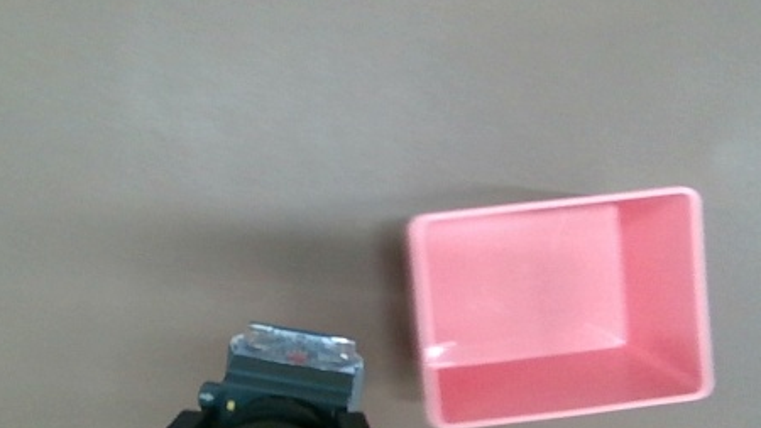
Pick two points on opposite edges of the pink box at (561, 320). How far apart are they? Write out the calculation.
Real size ≈ 12.4 cm
Edges: (550, 202), (571, 415)
Size in the image = √((571 - 550)² + (415 - 202)²) = 214 px
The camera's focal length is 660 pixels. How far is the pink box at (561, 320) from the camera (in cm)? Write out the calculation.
Distance = focal length × real size / size in the image = 660 × 12.4 / 214 = 38.2 cm
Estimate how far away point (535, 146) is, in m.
0.390
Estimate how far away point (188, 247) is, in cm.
38.7
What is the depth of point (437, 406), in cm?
32.7
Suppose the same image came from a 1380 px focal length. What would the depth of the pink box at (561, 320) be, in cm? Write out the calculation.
Distance = focal length × real size / size in the image = 1380 × 12.4 / 214 = 80.0 cm
